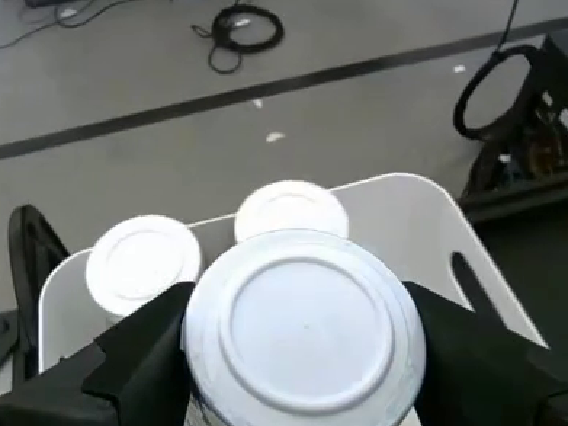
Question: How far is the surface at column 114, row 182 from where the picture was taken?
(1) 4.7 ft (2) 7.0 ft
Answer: (1) 4.7 ft

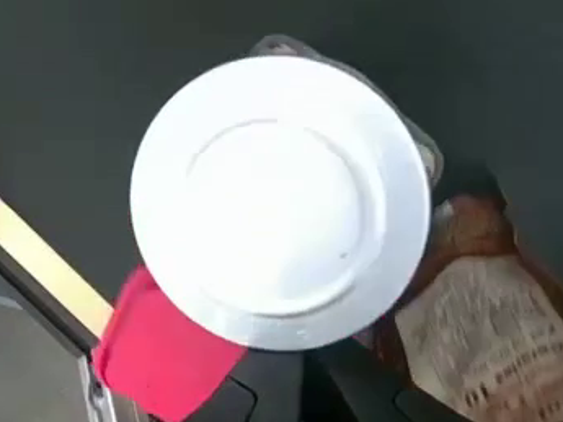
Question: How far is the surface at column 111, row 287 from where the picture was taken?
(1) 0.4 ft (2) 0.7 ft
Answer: (2) 0.7 ft

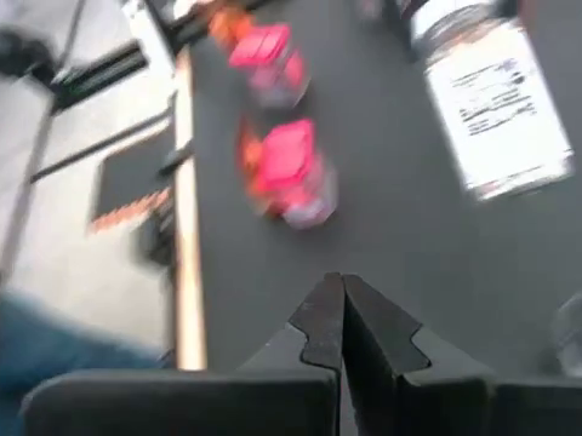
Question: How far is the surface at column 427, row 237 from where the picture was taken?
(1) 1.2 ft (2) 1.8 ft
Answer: (1) 1.2 ft

